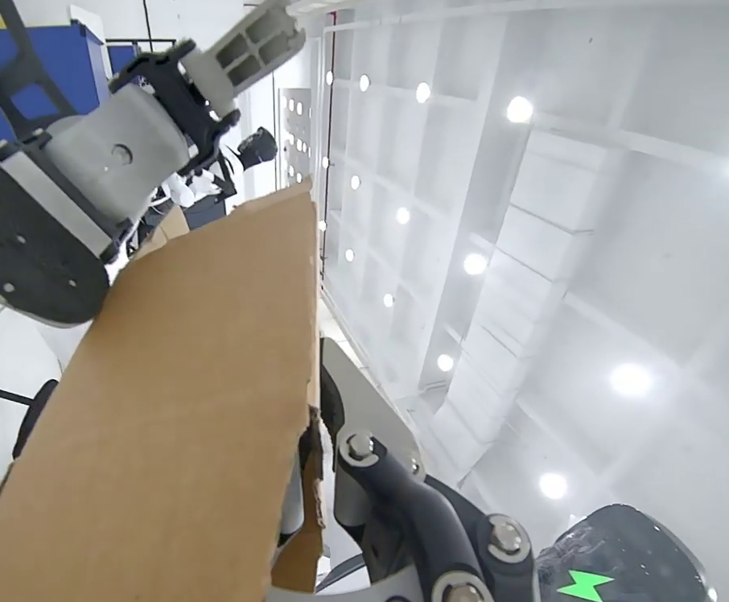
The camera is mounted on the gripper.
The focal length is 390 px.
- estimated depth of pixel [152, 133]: 160 millimeters
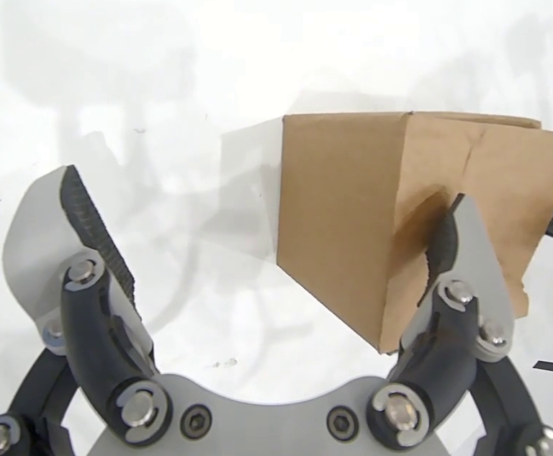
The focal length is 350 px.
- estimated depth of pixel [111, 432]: 62 millimeters
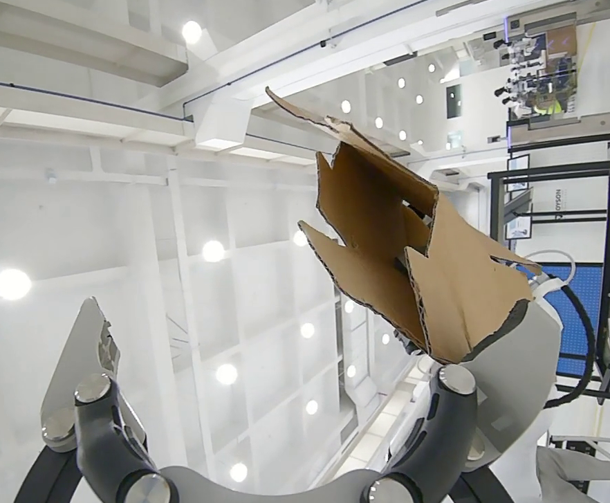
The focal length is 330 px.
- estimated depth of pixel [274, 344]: 4492 millimeters
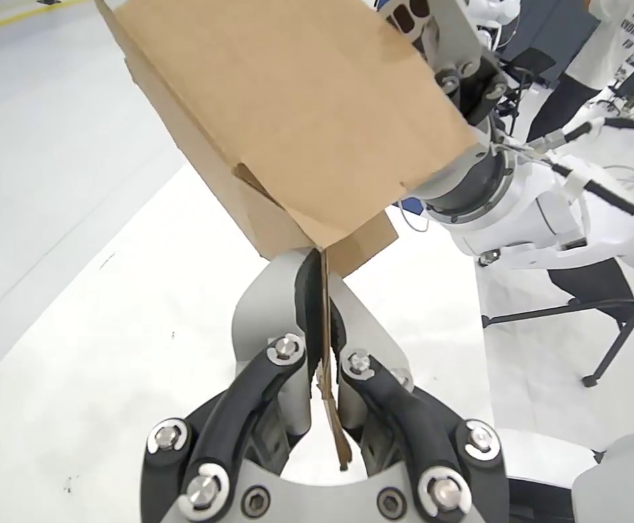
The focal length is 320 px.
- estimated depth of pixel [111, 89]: 1938 millimeters
